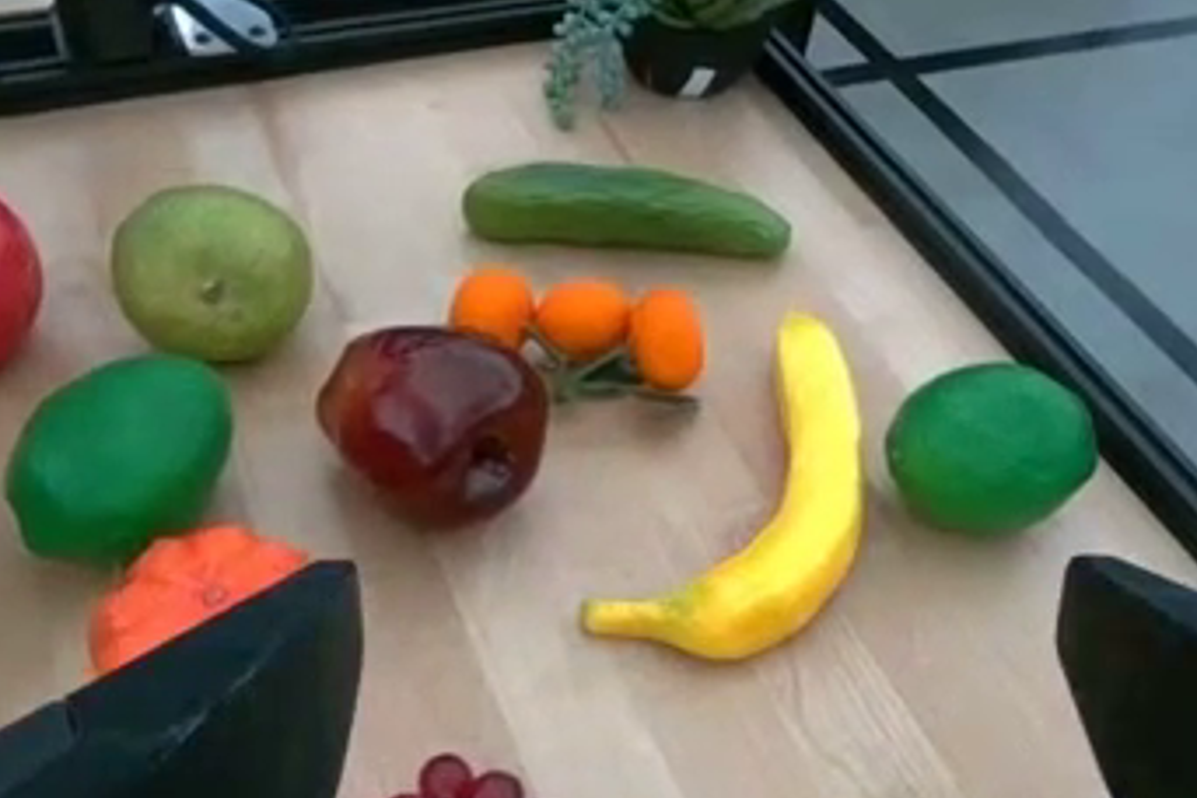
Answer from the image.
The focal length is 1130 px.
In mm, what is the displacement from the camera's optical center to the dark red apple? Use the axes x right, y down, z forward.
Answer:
(-59, -2, 407)
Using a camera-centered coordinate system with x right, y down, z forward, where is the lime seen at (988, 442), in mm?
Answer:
(150, 14, 435)
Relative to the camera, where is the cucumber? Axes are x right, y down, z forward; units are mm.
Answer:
(-24, -99, 551)
